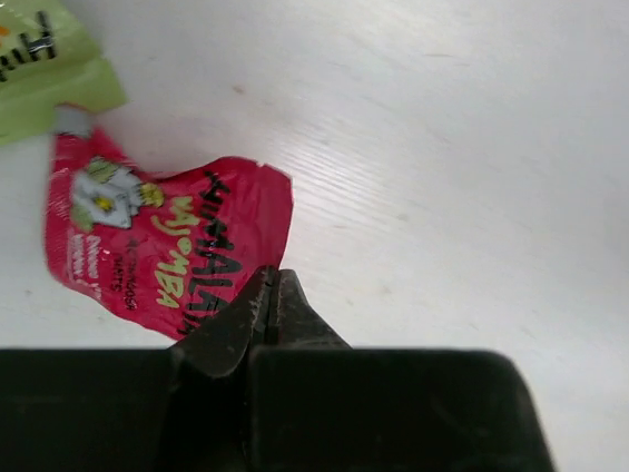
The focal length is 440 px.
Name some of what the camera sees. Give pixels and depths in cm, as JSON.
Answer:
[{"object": "green packet", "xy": [11, 69], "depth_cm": 13.3}, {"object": "pink packet", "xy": [157, 243], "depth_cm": 16.6}]

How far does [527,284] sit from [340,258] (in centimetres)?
11.2

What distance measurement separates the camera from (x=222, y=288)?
166 mm

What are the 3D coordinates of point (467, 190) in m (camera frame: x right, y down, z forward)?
(0.071, -0.021, 0.208)

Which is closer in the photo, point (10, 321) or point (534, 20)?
point (534, 20)

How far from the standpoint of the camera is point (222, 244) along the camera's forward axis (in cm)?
16.2

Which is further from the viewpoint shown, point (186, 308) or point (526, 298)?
point (526, 298)

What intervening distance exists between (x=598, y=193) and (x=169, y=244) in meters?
0.207

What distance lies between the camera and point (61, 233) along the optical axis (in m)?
0.172

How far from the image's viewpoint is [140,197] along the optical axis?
6.44 inches

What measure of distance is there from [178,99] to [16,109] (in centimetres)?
5.5

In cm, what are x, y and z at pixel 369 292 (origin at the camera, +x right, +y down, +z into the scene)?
(2.8, 2.9, 23.2)

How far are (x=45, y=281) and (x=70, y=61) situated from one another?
10.3cm

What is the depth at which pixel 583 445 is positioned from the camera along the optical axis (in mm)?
363

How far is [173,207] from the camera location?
16.3cm

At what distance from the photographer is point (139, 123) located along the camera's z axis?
6.46 inches

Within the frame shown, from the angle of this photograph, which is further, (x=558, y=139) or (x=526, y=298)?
(x=526, y=298)

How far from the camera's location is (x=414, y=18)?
162mm
